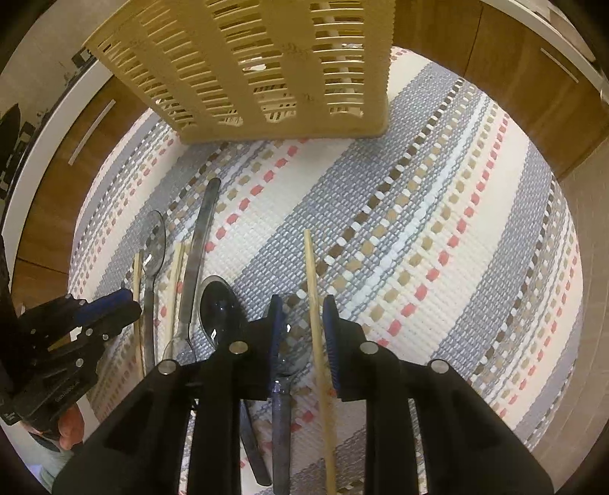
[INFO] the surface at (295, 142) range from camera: 16.3 cm
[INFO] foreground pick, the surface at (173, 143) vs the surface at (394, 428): The surface at (394, 428)
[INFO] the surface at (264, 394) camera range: 6.2 cm
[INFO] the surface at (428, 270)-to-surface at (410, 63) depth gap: 3.6 cm
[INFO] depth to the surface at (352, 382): 6.7 cm
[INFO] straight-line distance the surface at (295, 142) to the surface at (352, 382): 15.7 cm
